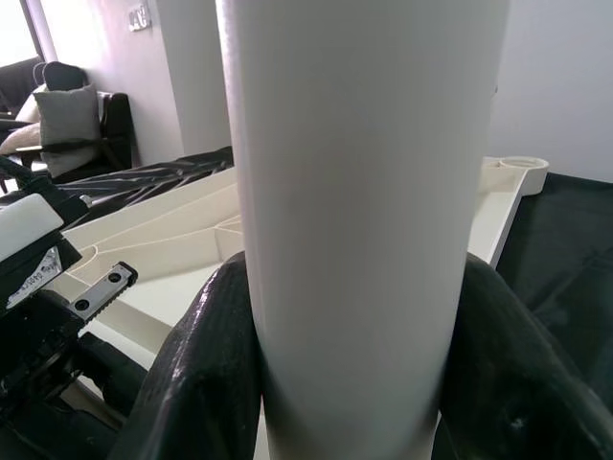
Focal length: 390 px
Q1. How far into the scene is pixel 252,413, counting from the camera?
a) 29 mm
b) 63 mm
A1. b

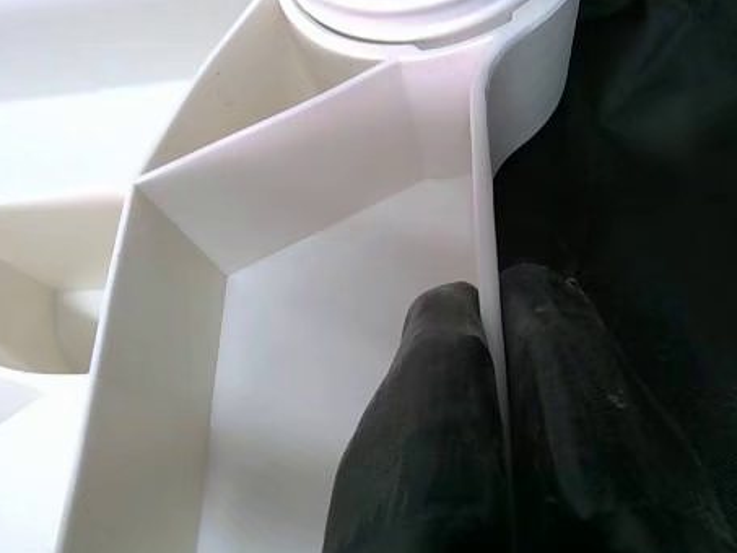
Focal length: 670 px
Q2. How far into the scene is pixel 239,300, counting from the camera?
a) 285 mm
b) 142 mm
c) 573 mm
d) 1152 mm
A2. b

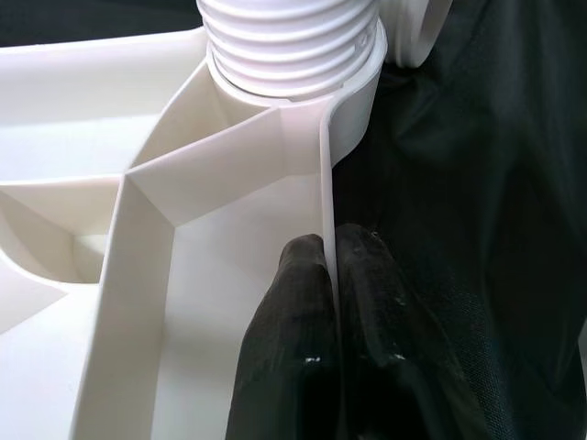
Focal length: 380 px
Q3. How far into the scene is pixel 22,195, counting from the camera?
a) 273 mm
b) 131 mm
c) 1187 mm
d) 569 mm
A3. b

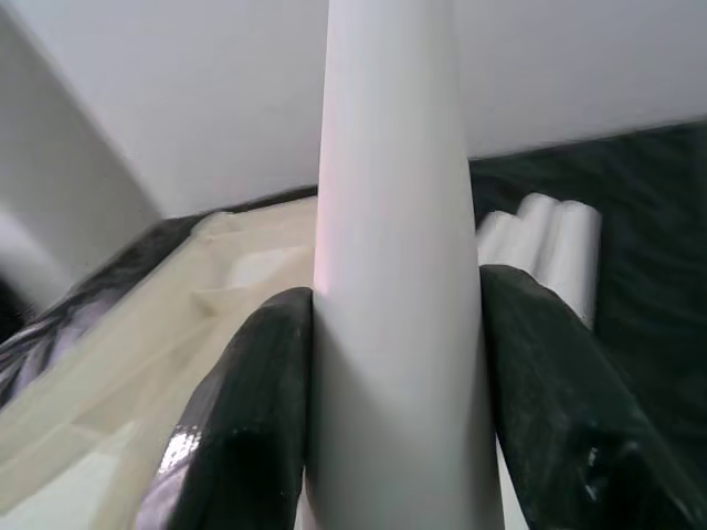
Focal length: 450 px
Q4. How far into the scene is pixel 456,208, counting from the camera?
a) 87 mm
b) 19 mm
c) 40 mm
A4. a

